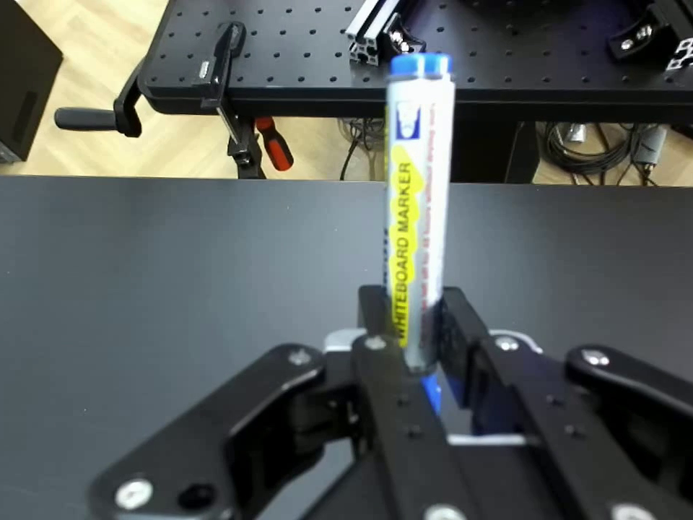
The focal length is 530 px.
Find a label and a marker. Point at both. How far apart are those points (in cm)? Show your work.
Label: pixel (403, 246), depth ≈ 15.3 cm
Marker: pixel (427, 210), depth ≈ 14.8 cm
Offset across the image ≈ 1.2 cm
Depth offset = 15.3 - 14.8 = 0.5 cm
Total distance = √(offset across the image² + depth offset²) = √(1.2² + 0.5²) = 1.3 cm
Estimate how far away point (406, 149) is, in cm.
14.3
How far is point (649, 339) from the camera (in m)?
0.38
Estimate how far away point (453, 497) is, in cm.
7.2
